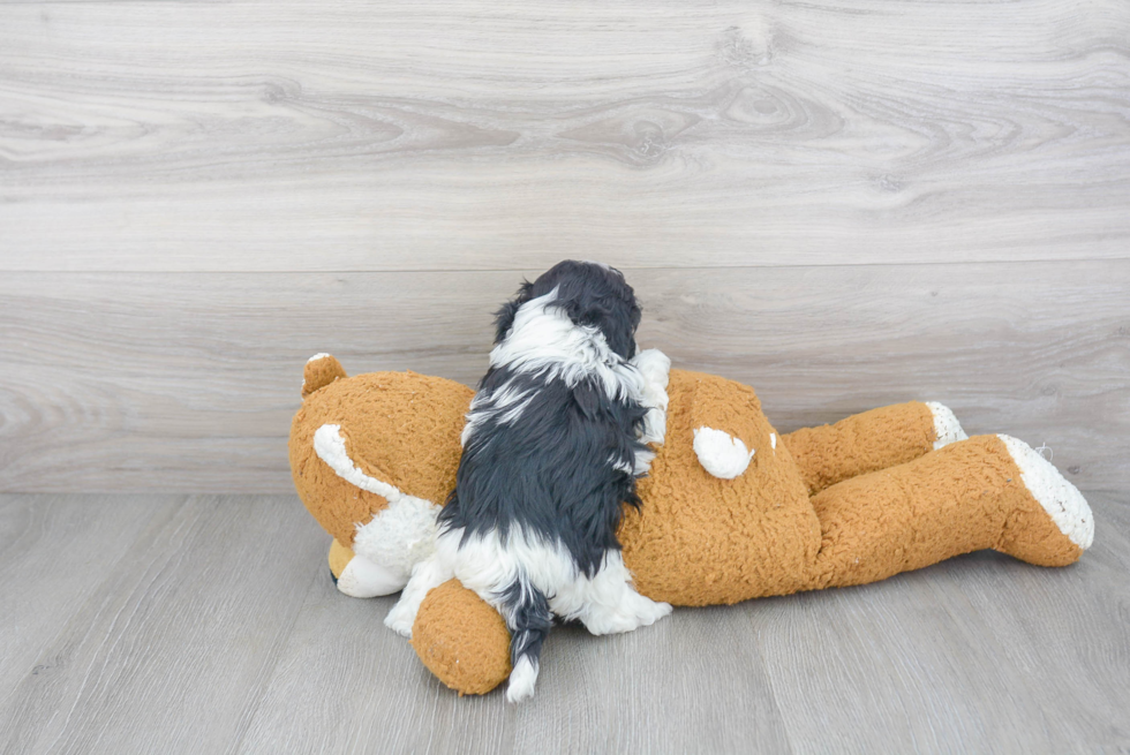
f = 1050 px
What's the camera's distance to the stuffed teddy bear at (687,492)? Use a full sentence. The z-distance from the camera to the stuffed teddy bear at (687,492) is 749 mm.
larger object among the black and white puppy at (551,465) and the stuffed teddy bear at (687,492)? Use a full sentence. Comparing the black and white puppy at (551,465) and the stuffed teddy bear at (687,492), the one that measures more along its longest axis is the stuffed teddy bear.
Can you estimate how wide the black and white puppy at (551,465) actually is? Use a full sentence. The real width of the black and white puppy at (551,465) is roughly 119 mm.
